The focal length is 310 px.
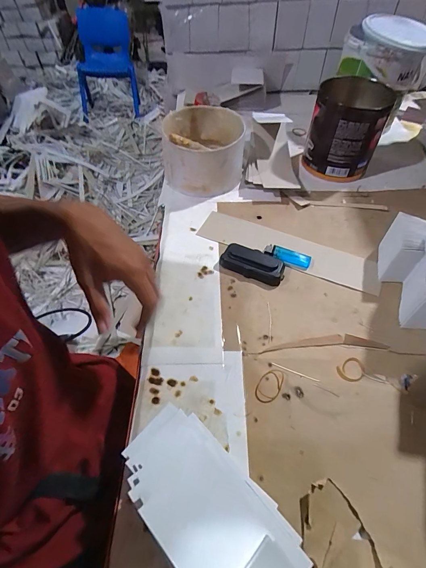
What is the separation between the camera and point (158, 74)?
7.653 ft

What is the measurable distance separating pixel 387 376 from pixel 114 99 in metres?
2.700

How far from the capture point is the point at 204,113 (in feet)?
2.197

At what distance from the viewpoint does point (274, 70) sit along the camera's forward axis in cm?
89.9

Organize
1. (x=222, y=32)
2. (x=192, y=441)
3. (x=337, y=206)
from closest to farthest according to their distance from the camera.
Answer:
1. (x=192, y=441)
2. (x=337, y=206)
3. (x=222, y=32)

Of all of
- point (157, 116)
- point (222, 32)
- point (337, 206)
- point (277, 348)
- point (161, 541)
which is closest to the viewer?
point (161, 541)

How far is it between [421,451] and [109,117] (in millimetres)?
2304

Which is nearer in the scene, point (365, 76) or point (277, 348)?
point (277, 348)

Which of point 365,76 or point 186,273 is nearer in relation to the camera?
point 186,273

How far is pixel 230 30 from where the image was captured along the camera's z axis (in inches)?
33.53

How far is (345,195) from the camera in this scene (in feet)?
2.146

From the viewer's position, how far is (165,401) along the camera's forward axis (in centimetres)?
39.2

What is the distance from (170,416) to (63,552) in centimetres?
19.4

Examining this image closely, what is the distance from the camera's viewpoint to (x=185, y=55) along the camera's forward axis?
2.804ft

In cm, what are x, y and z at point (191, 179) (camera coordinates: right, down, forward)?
(-4.4, -21.2, 62.0)

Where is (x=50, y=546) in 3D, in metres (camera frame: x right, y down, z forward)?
(-0.187, 0.302, 0.354)

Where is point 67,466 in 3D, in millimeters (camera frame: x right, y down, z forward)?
(-177, 221, 373)

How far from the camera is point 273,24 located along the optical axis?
0.847m

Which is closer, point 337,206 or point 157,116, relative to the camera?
point 337,206

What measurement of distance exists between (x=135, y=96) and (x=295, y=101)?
1.614 m

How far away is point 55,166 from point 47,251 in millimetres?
486

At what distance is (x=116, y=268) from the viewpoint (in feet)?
1.095

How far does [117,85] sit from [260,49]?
6.417 feet
